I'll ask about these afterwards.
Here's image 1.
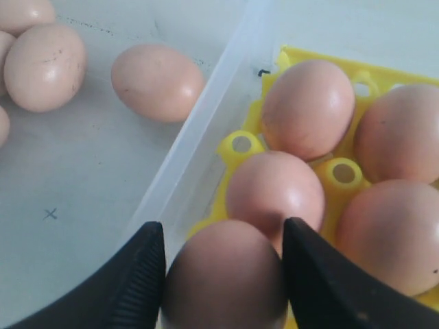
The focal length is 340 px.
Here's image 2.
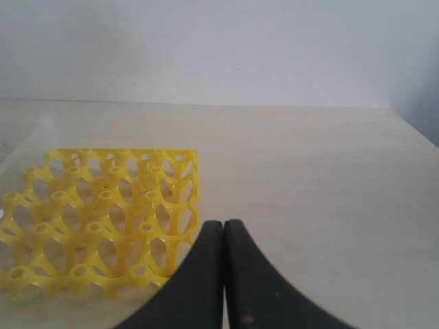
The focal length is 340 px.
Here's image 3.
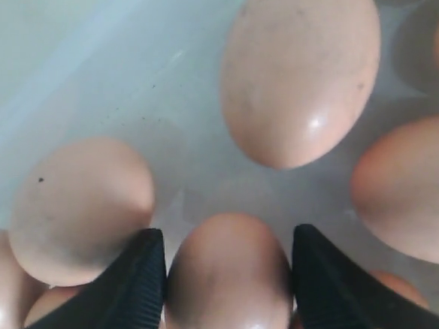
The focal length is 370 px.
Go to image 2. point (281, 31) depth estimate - 63.6 centimetres.
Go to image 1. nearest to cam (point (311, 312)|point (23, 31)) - Point (311, 312).
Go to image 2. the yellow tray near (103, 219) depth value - 34.7 centimetres.
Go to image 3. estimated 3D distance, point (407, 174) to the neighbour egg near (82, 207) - 9.1 centimetres.
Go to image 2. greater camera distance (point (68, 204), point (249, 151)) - Point (249, 151).
